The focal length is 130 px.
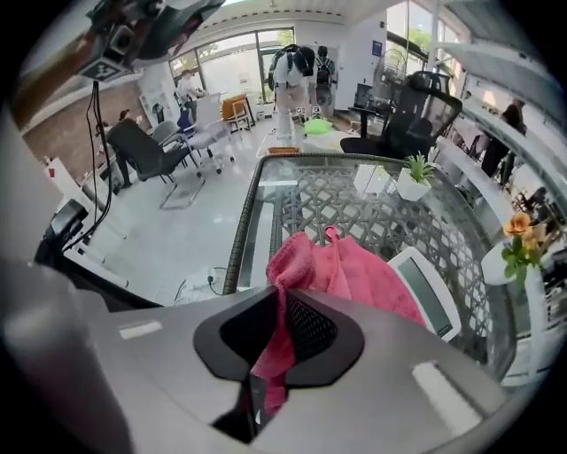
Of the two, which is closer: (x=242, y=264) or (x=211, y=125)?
(x=242, y=264)

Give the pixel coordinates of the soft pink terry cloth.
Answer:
[354,275]

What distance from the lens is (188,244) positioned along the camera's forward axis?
92.6 cm

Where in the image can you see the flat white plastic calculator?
[431, 298]

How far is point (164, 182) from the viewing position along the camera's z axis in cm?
154.2

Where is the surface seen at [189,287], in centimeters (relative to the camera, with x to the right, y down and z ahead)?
(-63.5, 43.7, 72.2)

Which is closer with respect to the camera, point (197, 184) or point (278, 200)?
point (278, 200)

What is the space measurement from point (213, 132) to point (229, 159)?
19.30 inches

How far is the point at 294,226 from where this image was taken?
205 mm

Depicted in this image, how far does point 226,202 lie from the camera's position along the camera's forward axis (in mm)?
1175

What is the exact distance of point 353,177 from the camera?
272 mm

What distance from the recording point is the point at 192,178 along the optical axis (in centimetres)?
150.9

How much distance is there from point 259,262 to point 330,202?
6.19 inches

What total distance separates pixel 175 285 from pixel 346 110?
4486mm

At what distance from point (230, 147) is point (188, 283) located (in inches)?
82.53

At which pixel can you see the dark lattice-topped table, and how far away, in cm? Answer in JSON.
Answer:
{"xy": [373, 199], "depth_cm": 23.2}

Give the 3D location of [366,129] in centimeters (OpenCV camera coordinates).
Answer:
(68.1, -76.9, 87.6)

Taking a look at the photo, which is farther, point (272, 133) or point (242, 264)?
point (272, 133)

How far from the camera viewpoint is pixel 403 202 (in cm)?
22.4

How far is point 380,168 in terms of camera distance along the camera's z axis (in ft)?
0.961
